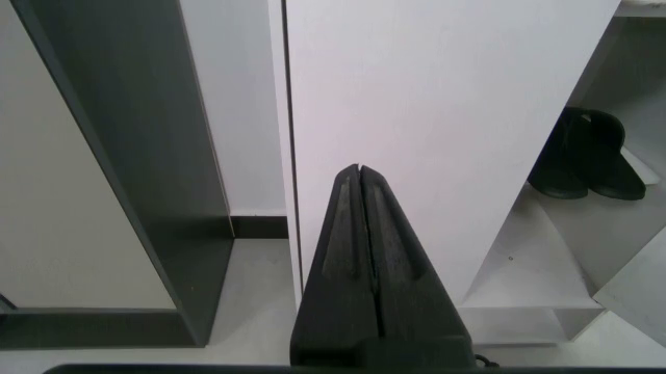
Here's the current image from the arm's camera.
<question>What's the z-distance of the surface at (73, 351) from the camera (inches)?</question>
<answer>27.3in</answer>
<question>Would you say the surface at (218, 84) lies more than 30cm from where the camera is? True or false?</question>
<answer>true</answer>
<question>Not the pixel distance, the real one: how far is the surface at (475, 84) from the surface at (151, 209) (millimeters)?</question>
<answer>429mm</answer>
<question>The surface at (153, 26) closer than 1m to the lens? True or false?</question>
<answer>true</answer>
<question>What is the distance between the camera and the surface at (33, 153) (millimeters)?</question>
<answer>365mm</answer>
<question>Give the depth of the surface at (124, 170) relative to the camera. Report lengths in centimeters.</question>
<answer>41.1cm</answer>
